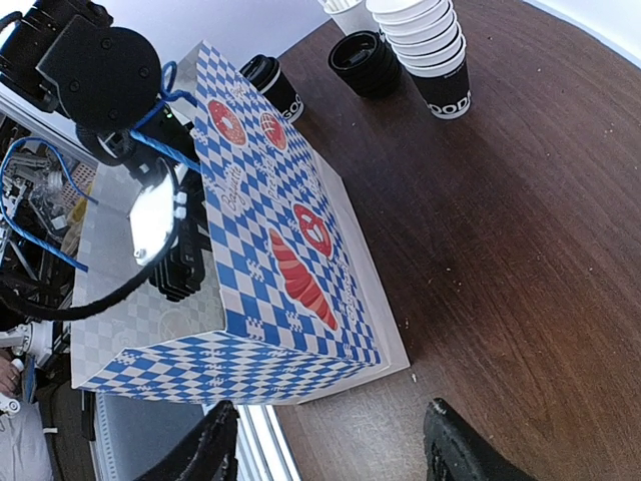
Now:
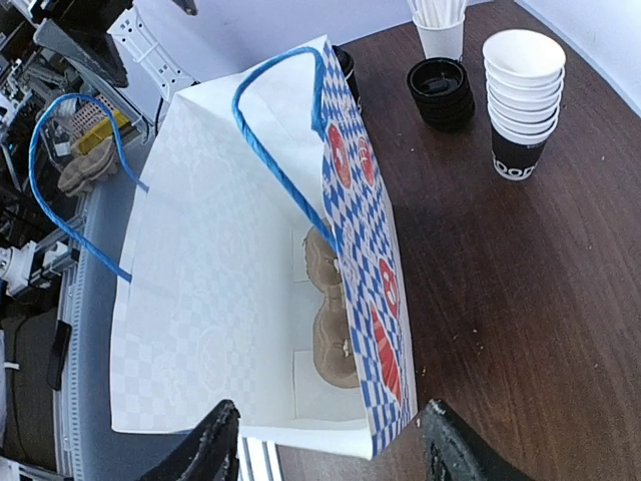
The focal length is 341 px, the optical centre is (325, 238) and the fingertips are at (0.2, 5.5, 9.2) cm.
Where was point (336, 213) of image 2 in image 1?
[215, 157]
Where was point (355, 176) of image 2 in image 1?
[253, 140]
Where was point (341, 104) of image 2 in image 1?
[231, 88]
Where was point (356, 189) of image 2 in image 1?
[254, 148]
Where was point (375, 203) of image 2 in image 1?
[288, 163]
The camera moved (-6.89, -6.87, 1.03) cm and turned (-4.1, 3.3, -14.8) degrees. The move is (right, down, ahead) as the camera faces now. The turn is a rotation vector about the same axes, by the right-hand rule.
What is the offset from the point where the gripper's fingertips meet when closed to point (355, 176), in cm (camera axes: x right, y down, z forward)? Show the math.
Same point in image 1: (253, 140)
Lens distortion: small
Corrected for the turn = (253, 140) rotated by (4.1, -3.3, 14.8) degrees = (262, 93)
Parallax in x = 262 − 355 = -93 px
Pixels from centre = 262 − 325 = -63 px
Depth = (focal length × move right − pixels from centre × move ahead) ÷ parallax = (341 × (-6.89) − (-63) × 1.03) ÷ (-93) = (-2349.49 − (-64.89)) ÷ (-93) = -2284.6 ÷ (-93) = 24.6 cm
Right of the camera = (x − centre x) × depth ÷ focal length = (355 − 325) × 24.6 ÷ 341 = 2.2 cm
Down from the camera = (y − centre y) × depth ÷ focal length = (176 − 238) × 24.6 ÷ 341 = -4.5 cm
Offset = (right, down, depth) − fingertips = (2.2, -4.5, 24.6) − (0.2, 5.5, 9.2) = (2.0, -10.0, 15.4) cm
Between the fingers? no
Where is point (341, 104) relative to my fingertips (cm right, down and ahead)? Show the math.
Same point in image 1: (231, 88)
Lens distortion: large, but it mostly cancels out here
Corrected for the turn = (231, 88) rotated by (4.1, -3.3, 14.8) degrees = (253, 33)
Parallax in x = 253 − 341 = -88 px
Pixels from centre = 253 − 325 = -72 px
Depth = (focal length × move right − pixels from centre × move ahead) ÷ parallax = (341 × (-6.89) − (-72) × 1.03) ÷ (-88) = (-2349.49 − (-74.16)) ÷ (-88) = -2275.33 ÷ (-88) = 25.9 cm
Right of the camera ≈ 1.2 cm
Down from the camera ≈ -10.7 cm
Offset = (right, down, depth) − fingertips = (1.2, -10.7, 25.9) − (0.2, 5.5, 9.2) = (1.0, -16.2, 16.7) cm
Between the fingers? no
